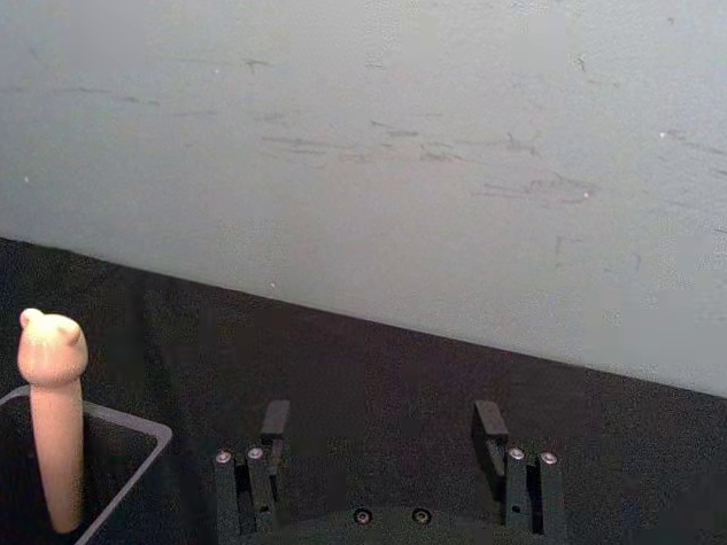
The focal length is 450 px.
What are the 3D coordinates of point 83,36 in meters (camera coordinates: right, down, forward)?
(-0.248, -0.210, 0.395)

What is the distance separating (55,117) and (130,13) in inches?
5.56

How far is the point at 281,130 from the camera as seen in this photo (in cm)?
39.0

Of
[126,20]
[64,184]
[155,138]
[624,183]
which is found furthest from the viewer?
[64,184]

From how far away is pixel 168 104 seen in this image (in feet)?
1.327

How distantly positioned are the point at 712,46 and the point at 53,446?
1.354 feet

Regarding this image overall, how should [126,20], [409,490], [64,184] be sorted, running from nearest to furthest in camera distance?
[409,490]
[126,20]
[64,184]

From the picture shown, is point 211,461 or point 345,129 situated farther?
point 345,129

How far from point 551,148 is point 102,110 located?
1.322ft

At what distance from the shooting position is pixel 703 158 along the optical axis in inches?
12.66

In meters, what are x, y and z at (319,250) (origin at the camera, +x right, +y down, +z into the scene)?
(-0.042, -0.021, 0.434)

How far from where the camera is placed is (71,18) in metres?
0.390

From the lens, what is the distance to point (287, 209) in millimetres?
422

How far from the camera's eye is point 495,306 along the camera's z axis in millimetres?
415

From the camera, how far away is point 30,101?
43.9cm

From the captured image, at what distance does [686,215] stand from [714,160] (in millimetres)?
42

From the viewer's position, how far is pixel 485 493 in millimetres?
289

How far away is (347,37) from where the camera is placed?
1.125 feet

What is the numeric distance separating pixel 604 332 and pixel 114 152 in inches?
19.37

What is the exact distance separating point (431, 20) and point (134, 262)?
388mm

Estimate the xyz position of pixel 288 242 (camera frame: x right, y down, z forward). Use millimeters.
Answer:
(-72, -29, 438)

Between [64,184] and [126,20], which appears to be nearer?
[126,20]
